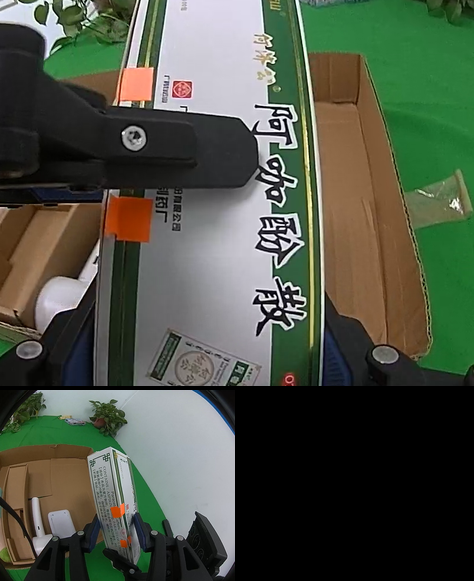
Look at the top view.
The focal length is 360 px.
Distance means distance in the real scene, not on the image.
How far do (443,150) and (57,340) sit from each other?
400 mm

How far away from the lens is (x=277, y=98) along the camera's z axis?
11.1cm

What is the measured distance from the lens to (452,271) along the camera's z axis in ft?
0.835

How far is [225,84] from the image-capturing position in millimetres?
110

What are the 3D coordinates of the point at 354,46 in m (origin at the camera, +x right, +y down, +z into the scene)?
(0.208, -0.248, 0.564)

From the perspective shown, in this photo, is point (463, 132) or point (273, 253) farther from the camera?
point (463, 132)

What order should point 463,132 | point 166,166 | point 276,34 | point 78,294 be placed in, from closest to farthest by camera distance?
1. point 166,166
2. point 276,34
3. point 78,294
4. point 463,132

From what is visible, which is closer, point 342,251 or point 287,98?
point 287,98

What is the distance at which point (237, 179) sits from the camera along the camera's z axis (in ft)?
0.316

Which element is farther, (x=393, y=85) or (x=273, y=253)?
(x=393, y=85)

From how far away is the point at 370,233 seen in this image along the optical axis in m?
0.286

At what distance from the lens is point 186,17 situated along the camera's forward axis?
117 millimetres

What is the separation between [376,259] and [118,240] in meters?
0.228

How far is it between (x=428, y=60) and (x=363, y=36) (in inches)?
5.61

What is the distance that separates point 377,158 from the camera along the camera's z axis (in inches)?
11.95

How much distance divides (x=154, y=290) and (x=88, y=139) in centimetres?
4.4

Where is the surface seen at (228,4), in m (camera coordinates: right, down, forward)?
(-0.002, -0.070, 0.121)

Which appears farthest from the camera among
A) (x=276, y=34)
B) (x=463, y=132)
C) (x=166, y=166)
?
(x=463, y=132)

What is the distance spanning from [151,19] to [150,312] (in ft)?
0.319

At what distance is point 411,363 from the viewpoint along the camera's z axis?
0.074m

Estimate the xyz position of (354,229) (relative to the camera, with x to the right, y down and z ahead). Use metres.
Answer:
(0.099, 0.030, 0.291)

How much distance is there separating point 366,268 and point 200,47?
0.706 feet

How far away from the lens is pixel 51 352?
0.074 meters
